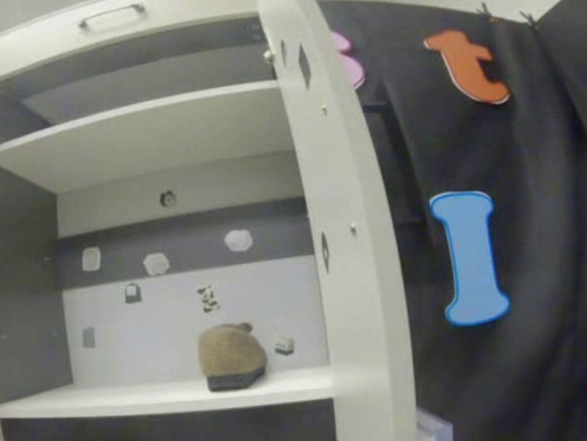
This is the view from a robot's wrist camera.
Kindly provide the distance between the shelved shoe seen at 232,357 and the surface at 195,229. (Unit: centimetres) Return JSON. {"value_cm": 34.7}
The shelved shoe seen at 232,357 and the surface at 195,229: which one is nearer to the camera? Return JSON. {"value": "shelved shoe seen at 232,357"}
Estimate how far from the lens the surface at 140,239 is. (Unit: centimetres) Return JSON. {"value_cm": 76.4}
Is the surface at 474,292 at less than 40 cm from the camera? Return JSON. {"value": false}
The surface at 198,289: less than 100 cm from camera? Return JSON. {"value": true}
